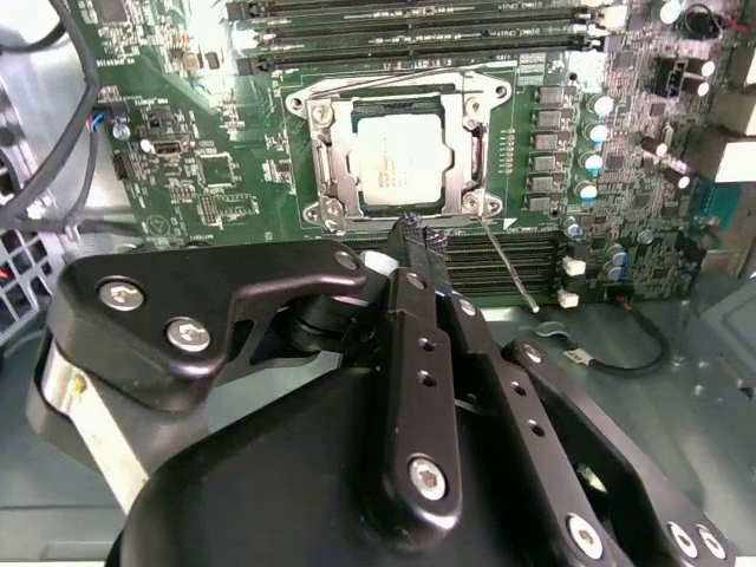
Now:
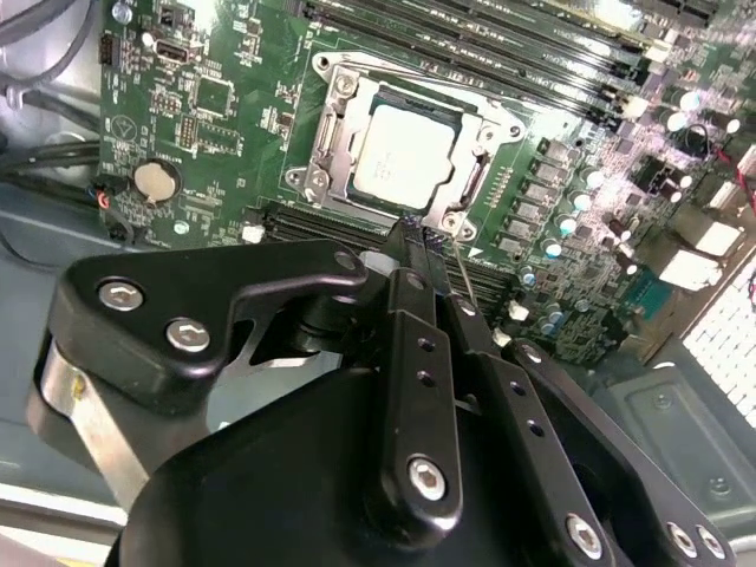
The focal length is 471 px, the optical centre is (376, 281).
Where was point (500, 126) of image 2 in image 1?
[483, 93]
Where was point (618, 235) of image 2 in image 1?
[654, 152]
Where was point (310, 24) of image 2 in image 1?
[271, 74]
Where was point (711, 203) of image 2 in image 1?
[748, 80]
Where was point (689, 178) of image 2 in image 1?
[710, 64]
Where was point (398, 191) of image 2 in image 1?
[409, 193]
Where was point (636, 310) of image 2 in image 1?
[709, 221]
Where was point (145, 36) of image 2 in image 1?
[143, 142]
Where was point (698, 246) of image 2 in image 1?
[748, 131]
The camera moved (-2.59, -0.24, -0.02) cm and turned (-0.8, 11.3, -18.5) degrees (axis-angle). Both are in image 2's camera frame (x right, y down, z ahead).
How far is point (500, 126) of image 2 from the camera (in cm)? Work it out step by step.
Same point in image 1: (483, 93)
Lens distortion: small
With the camera's turn undone = (483, 93) rotated by (0.8, -11.3, 18.5) degrees = (443, 120)
Shift in x = 443 − 500 = -57 px
Pixels from centre = 443 − 376 = 67 px
Depth = (focal length × move right − pixels from centre × move ahead) / shift = (471 × (-2.59) − 67 × (-0.02)) / (-57) = (-1219.89 − (-1.34)) / (-57) = -1218.55 / (-57) = 21.4 cm
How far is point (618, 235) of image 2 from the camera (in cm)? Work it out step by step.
Same point in image 1: (654, 152)
Lens distortion: small
With the camera's turn undone = (654, 152) rotated by (0.8, -11.3, 18.5) degrees = (566, 230)
Shift in x = 566 − 618 = -52 px
Pixels from centre = 566 − 376 = 190 px
Depth = (focal length × move right − pixels from centre × move ahead) / shift = (471 × (-2.59) − 190 × (-0.02)) / (-52) = (-1219.89 − (-3.8)) / (-52) = -1216.09 / (-52) = 23.4 cm
